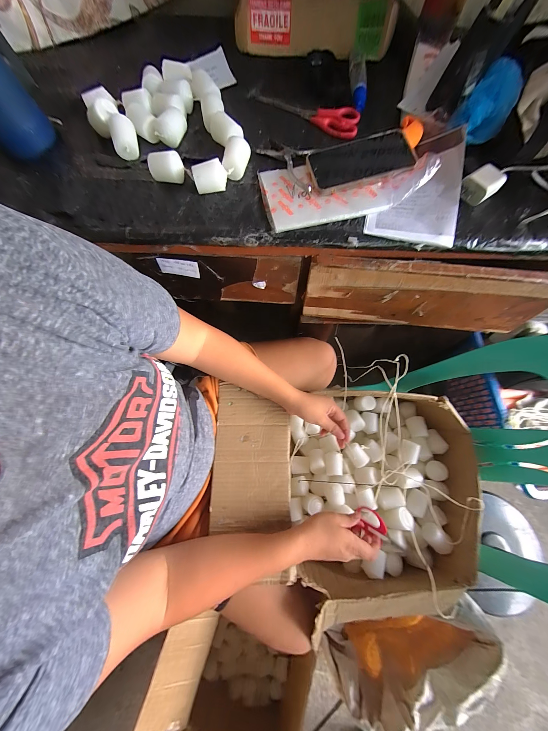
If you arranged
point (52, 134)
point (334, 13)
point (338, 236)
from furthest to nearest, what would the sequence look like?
point (334, 13)
point (52, 134)
point (338, 236)

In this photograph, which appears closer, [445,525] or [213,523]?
[213,523]

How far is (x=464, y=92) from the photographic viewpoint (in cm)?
35.8

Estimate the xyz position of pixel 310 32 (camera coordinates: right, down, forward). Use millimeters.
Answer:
(72, -657, 458)

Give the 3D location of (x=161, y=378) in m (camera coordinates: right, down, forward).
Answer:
(-0.134, 0.015, 0.275)

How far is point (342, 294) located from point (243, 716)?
1.110 metres

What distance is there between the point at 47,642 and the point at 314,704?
1119mm

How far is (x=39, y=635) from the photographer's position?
159 mm

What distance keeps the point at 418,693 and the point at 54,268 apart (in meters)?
0.915

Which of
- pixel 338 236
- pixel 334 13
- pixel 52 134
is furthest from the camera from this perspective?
pixel 334 13

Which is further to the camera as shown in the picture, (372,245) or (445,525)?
(445,525)

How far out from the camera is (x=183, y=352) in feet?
1.180

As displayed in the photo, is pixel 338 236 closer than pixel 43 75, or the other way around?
pixel 338 236

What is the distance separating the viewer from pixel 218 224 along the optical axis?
35.2 centimetres

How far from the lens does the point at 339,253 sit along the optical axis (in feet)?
1.222

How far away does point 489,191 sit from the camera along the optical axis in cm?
35.1

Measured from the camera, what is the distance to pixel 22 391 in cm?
15.7

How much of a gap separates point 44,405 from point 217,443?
1.004 ft

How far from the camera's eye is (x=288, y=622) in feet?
1.258

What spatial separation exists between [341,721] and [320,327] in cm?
122.4

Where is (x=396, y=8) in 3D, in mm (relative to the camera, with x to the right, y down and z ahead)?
(229, -664, 431)

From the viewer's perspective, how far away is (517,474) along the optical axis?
1.410 feet

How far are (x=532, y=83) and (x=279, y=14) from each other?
1.463 feet
